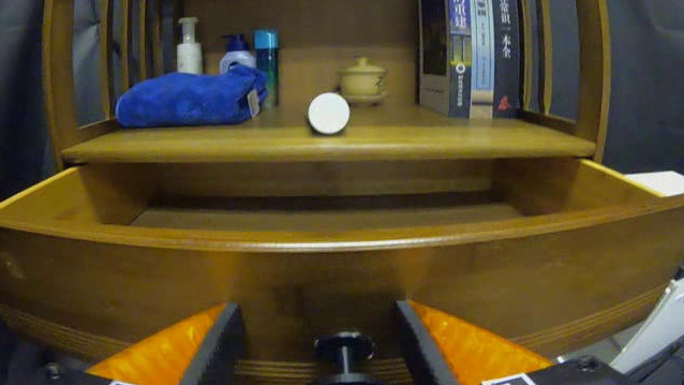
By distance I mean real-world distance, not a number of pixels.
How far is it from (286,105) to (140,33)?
285 millimetres

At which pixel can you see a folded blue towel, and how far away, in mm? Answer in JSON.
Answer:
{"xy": [191, 99], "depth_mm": 370}

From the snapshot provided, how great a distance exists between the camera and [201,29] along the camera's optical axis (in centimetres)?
55.9

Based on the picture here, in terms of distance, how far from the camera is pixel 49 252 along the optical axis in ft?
0.451

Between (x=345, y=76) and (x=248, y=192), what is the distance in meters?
0.254

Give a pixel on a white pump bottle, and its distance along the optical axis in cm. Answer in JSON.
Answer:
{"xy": [190, 47], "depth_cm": 52.5}

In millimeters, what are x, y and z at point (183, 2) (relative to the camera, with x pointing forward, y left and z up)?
(529, 299, 413)

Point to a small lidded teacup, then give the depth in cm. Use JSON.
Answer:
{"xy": [363, 80], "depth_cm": 51.6}

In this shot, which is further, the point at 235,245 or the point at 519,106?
the point at 519,106

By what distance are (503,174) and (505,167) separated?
11mm

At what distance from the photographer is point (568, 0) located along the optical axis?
951 mm

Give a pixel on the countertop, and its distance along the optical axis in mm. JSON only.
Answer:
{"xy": [461, 141], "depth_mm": 308}

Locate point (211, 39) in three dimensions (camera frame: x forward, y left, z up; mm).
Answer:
(569, 243, 329)

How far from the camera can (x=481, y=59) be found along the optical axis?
0.405m

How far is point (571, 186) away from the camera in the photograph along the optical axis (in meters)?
0.304

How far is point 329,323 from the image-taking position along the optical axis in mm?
155

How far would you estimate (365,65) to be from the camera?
52.9 cm

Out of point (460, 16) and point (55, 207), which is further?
point (460, 16)

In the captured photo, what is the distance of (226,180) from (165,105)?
0.491 feet

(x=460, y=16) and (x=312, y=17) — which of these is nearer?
(x=460, y=16)

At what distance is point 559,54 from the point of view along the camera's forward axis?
105.5 centimetres
